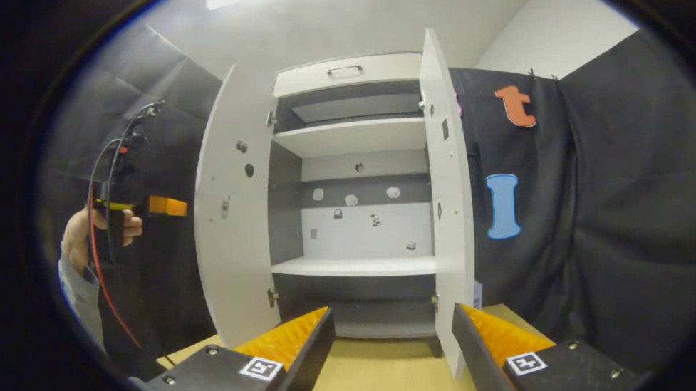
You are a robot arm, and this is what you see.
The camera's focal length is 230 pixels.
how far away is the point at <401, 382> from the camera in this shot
37.6 cm
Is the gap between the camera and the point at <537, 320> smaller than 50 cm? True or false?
false
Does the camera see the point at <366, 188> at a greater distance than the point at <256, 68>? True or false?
true
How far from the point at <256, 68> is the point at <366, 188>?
64.9 cm
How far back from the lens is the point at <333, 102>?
76.1 cm
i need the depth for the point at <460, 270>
28.3 cm
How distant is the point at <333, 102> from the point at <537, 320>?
149.5 cm
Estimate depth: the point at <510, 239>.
77.5 cm
